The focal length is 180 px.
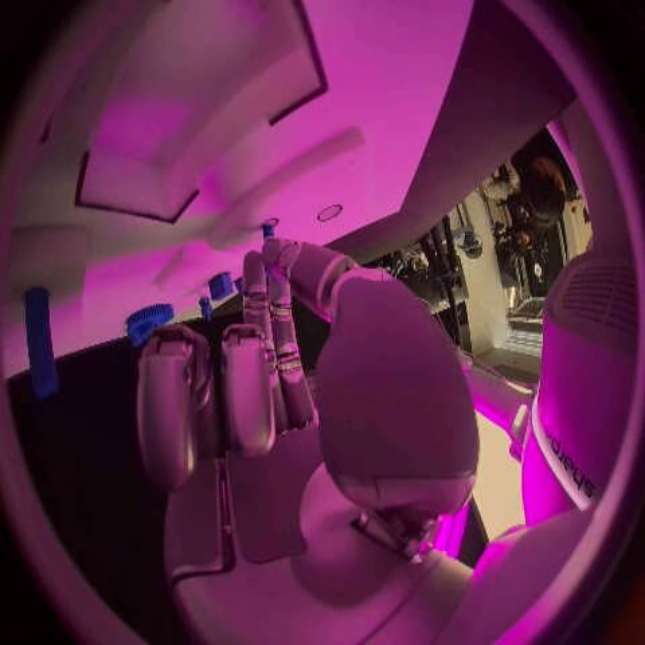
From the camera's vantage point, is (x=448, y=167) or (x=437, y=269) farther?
(x=437, y=269)

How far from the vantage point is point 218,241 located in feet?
0.366

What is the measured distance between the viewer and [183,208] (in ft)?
0.169

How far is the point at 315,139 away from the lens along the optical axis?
67 mm

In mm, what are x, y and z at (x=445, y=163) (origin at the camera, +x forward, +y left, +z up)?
(122, -122, 121)

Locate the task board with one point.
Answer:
(160, 176)

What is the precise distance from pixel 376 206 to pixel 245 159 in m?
0.150

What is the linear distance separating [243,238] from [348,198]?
0.086m

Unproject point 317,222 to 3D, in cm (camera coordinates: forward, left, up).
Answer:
(15.3, 0.0, 7.1)

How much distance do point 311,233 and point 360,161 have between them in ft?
0.269

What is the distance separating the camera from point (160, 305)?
0.160m

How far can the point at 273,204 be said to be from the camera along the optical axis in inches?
3.97

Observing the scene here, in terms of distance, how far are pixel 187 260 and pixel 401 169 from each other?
172 millimetres

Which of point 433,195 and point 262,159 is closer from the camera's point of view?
point 262,159

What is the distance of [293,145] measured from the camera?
67 mm

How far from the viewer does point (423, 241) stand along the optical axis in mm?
529

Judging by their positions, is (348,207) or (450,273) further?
(450,273)

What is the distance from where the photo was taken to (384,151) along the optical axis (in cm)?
8.8
